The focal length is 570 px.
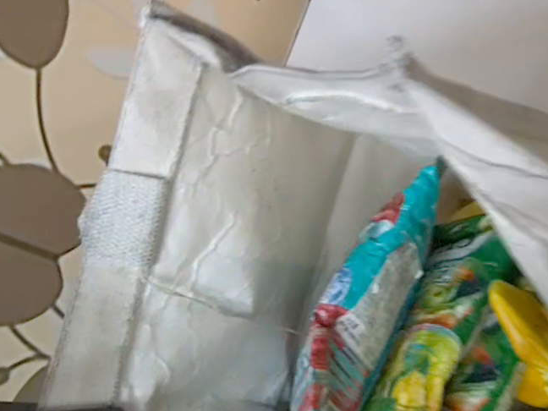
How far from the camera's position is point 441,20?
547 millimetres

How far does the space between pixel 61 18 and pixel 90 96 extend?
82 millimetres

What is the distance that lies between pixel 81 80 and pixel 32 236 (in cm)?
16.1

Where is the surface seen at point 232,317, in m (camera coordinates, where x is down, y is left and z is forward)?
(0.052, 0.017, 0.301)

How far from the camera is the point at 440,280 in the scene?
31.5 cm

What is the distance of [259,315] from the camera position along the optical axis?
0.31m

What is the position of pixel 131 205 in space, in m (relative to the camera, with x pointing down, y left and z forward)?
(-0.002, 0.062, 0.271)

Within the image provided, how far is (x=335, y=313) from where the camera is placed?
28.4cm

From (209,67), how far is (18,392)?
50.7 centimetres

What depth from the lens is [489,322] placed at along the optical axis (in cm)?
28.9

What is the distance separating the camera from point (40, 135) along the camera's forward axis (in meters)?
0.63

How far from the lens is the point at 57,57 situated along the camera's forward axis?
24.69 inches

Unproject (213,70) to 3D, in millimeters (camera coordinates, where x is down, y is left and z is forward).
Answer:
(-58, 25, 260)

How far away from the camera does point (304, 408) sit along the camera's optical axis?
11.35 inches

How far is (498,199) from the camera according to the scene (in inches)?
6.00

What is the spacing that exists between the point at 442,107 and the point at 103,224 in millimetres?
176
